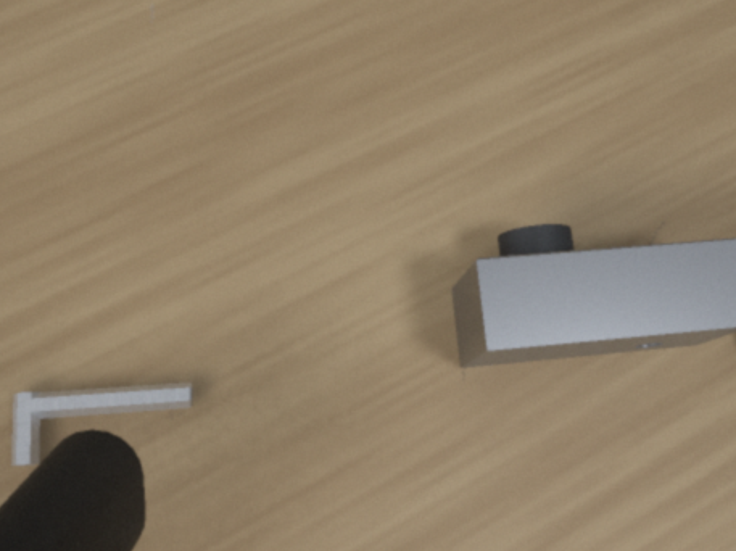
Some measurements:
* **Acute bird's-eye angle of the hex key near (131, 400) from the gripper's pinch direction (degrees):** 4
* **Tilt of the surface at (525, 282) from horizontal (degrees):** 0
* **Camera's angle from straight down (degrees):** 12
